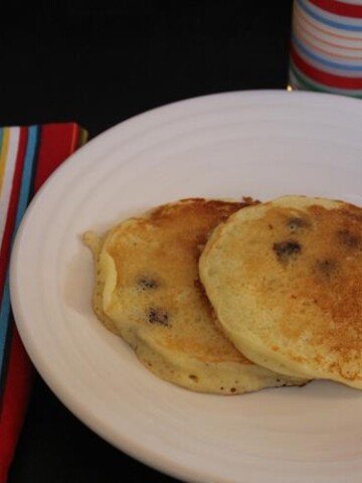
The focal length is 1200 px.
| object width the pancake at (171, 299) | 9 cm. |
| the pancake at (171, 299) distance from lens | 57 cm. |
